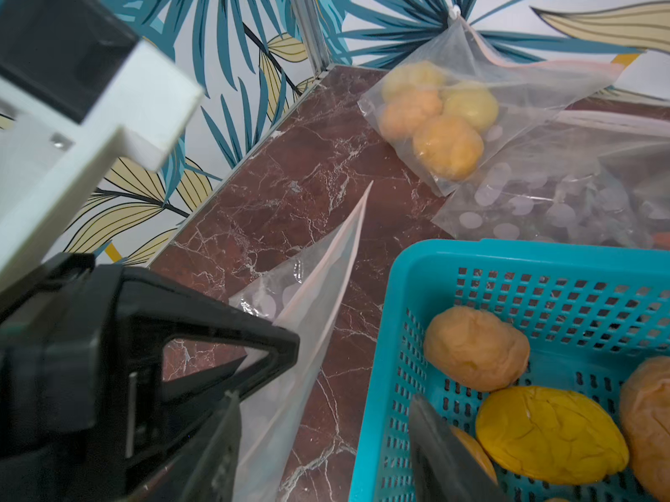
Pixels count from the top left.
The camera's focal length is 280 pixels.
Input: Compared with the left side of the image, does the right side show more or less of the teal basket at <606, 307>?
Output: more
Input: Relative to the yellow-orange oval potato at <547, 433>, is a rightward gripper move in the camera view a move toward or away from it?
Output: toward
